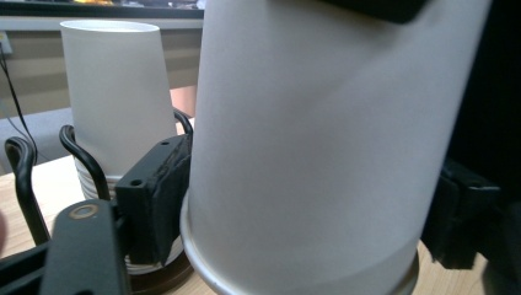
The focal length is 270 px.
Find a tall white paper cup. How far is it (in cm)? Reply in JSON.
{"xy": [332, 85], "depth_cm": 5.0}
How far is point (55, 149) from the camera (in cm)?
138.0
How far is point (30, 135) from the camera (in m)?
1.203
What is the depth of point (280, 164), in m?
0.056
